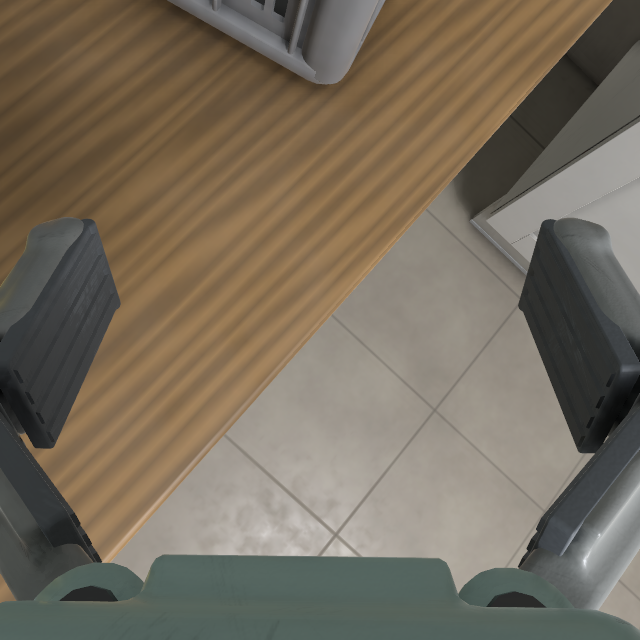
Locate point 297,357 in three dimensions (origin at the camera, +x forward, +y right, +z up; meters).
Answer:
(1.215, -0.047, -0.078)

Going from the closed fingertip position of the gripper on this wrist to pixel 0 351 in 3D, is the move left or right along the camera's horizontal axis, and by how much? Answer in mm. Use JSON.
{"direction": "left", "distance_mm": 53}

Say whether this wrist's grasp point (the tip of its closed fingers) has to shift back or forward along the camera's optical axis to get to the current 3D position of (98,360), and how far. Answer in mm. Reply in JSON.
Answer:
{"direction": "forward", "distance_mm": 148}

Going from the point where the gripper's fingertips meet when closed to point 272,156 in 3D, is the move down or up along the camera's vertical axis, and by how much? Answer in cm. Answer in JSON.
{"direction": "up", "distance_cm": 7.4}

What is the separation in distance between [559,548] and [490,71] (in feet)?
1.098

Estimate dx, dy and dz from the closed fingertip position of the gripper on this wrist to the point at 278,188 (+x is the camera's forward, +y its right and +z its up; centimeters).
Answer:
(17.8, -2.2, 5.7)

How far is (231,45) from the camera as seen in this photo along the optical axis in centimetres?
32.0

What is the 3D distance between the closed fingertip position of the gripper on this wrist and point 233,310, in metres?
0.170

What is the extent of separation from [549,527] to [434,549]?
1.242 m

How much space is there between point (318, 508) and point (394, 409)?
256 millimetres

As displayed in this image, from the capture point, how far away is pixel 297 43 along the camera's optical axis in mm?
299

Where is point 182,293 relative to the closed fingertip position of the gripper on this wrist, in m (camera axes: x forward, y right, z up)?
(0.160, -0.069, 0.000)

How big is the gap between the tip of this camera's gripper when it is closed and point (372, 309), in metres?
1.132

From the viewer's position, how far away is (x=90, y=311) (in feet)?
0.412

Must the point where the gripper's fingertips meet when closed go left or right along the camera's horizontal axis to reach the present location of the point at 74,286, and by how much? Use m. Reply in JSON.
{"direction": "left", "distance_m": 0.049}

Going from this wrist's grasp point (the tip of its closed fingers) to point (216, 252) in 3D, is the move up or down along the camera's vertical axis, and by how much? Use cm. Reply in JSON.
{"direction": "up", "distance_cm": 2.1}

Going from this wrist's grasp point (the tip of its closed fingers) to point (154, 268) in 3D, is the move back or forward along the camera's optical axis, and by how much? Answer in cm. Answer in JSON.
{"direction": "forward", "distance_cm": 15.9}

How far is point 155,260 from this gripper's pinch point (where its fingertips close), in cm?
18.1

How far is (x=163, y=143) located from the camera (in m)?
0.305

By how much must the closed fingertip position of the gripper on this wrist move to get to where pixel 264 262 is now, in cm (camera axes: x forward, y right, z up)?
(17.1, -2.8, 1.6)
